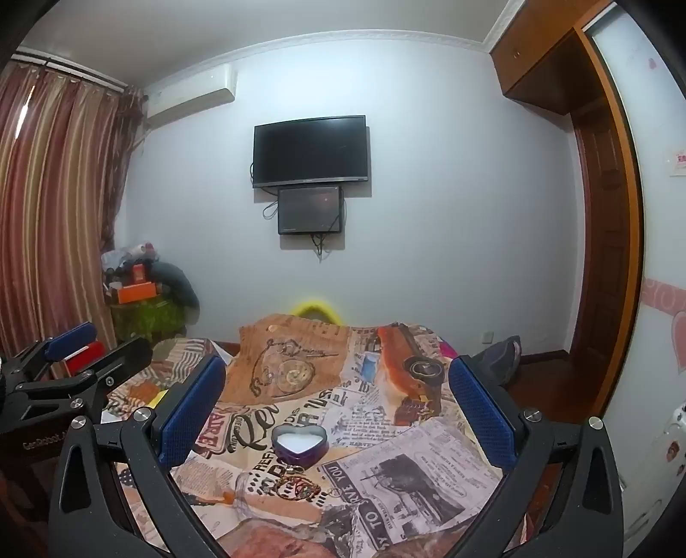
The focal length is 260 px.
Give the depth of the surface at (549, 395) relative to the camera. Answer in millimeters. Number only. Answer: 1213
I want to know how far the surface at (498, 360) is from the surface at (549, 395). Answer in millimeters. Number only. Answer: 527
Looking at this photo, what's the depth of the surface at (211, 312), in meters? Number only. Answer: 1.799
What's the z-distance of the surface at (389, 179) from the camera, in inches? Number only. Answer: 59.7
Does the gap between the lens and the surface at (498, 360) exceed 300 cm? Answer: No.
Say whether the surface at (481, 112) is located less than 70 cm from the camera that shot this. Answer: No.
